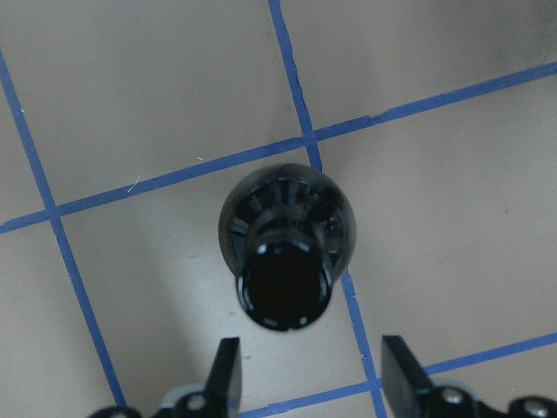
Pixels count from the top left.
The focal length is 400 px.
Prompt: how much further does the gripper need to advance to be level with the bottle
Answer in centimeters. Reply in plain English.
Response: 0.6 centimeters along the approach axis.

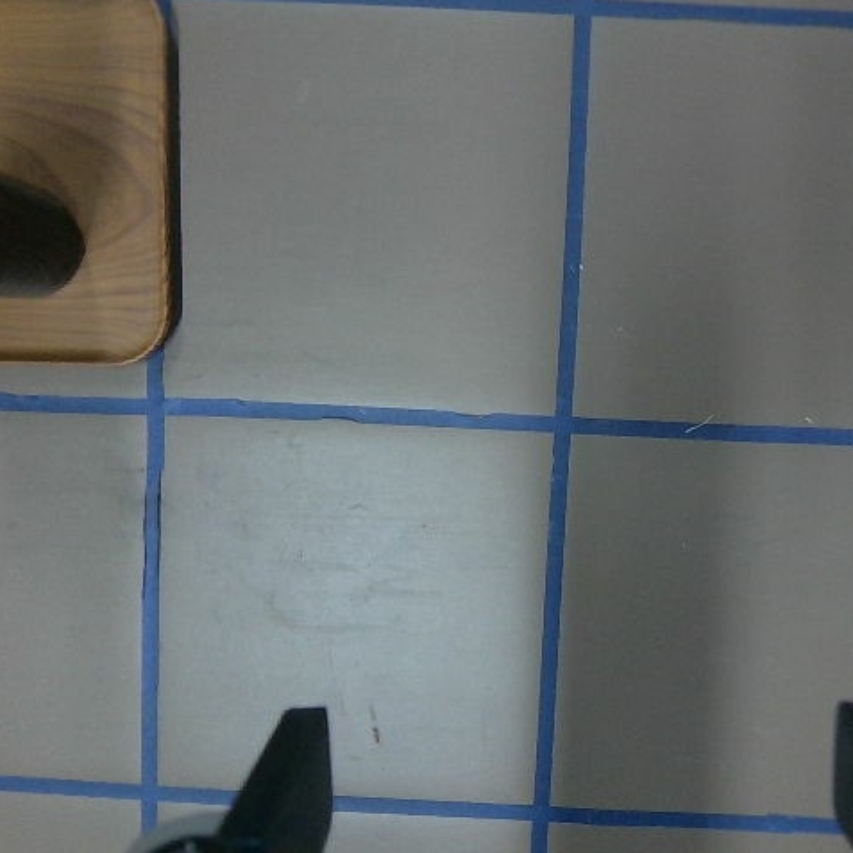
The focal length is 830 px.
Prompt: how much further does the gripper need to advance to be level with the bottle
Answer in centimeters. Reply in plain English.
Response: 26.6 centimeters along the approach axis.

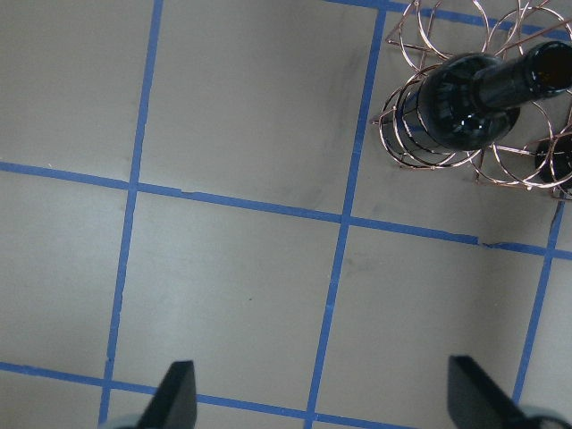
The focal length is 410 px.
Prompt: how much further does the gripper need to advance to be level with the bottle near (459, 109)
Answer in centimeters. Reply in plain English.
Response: 14.1 centimeters along the approach axis.

